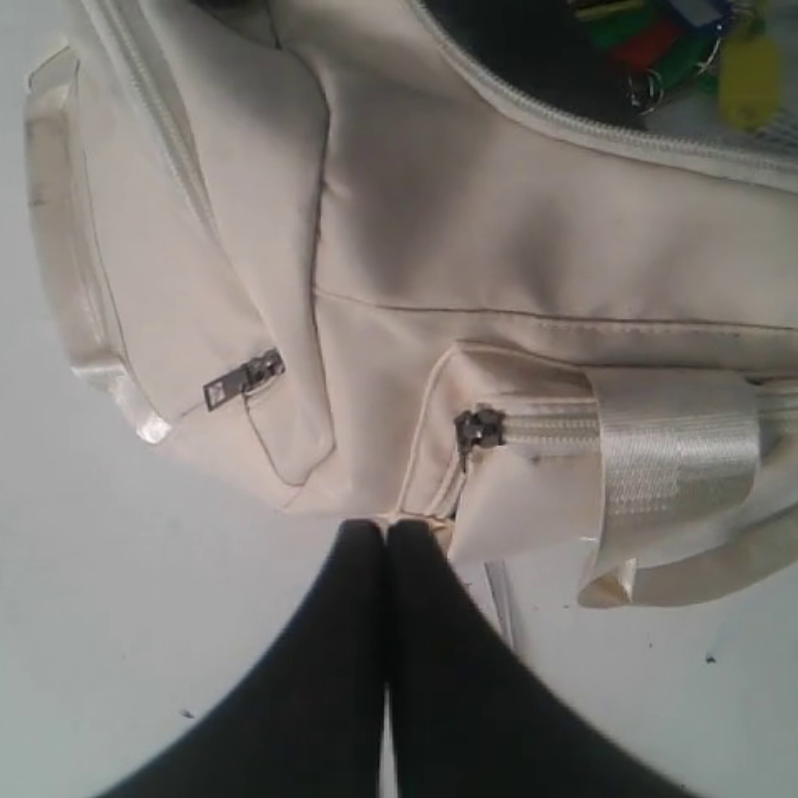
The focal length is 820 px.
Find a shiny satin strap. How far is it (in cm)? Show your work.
Pixel: (680, 431)
Edge pixels: (604, 479), (753, 477)
Size in pixels = sqrt((753 - 604)^2 + (479 - 477)^2) = 149 px
Real size: about 3.7 cm
Depth = focal length * real size / size in pixels = 820 * 3.7 / 149 = 20.4 cm
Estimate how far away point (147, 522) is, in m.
0.363
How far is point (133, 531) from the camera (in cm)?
36.2
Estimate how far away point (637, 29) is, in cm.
31.5
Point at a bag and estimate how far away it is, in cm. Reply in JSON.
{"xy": [366, 265], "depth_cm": 20.1}
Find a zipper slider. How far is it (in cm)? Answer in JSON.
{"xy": [481, 428], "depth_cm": 20.5}
